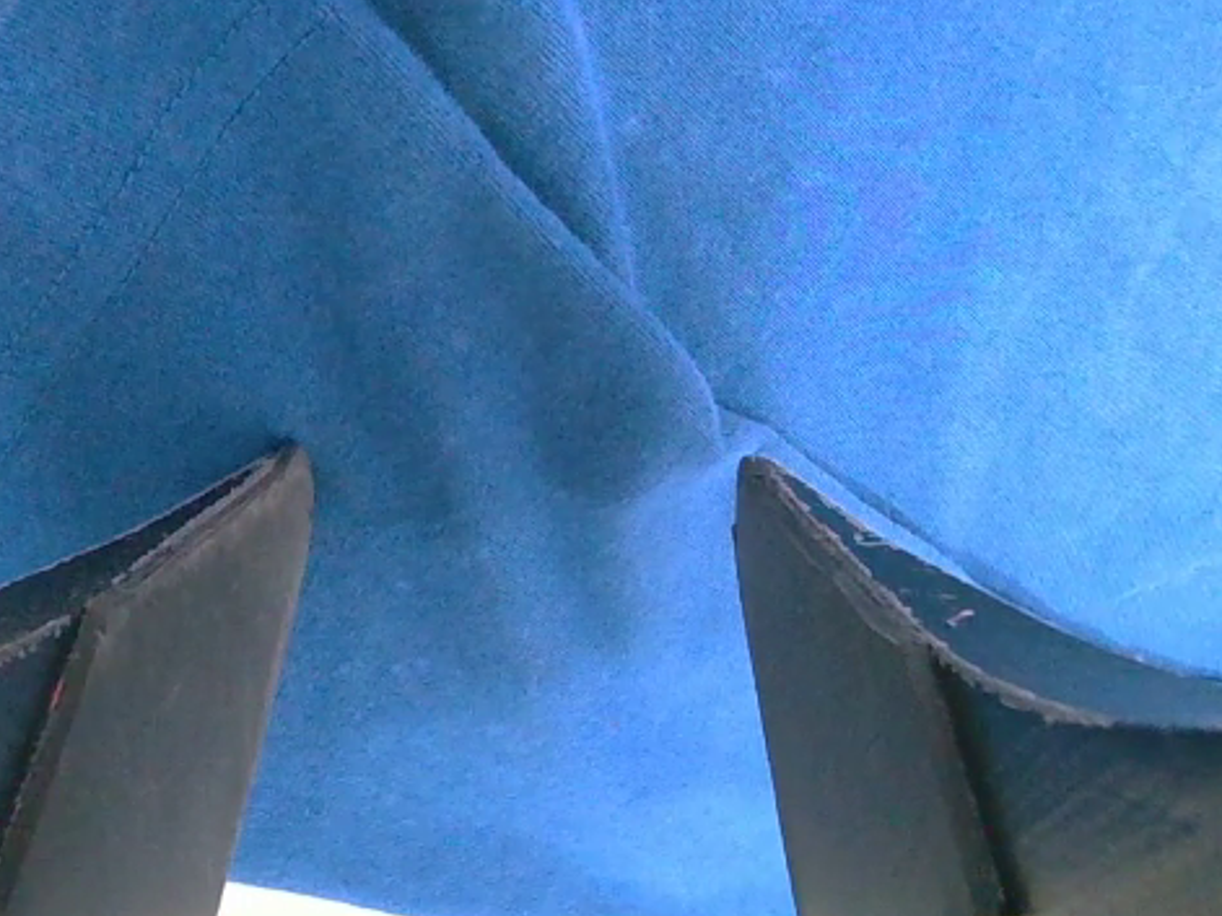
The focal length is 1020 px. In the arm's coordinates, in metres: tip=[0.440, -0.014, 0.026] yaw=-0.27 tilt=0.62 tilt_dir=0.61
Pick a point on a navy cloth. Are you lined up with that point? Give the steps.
Navy cloth: pixel (538, 125)
Where the gripper would land if it went straight down: (488, 443)
Offset right in the image ≈ 0.006 m
Offset up in the image ≈ 0.049 m
Image right, in the arm's axes = (cos(yaw), sin(yaw)) = (cos(-0.27), sin(-0.27)) = (0.964, -0.267)
Image up, in the arm's axes = (-sin(yaw), cos(yaw)) = (0.267, 0.964)
Move = offset right · image right + offset up · image up = 0.006 · (0.964, -0.267) + 0.049 · (0.267, 0.964) = (0.019, 0.046) m
New position = tip + move = (0.440, -0.014) + (0.019, 0.046) = (0.459, 0.032) m
Length of the move = √(0.019² + 0.046²) = 0.050 m
Lined up (within 0.02 m)? 0.050 ≥ 0.02, so no
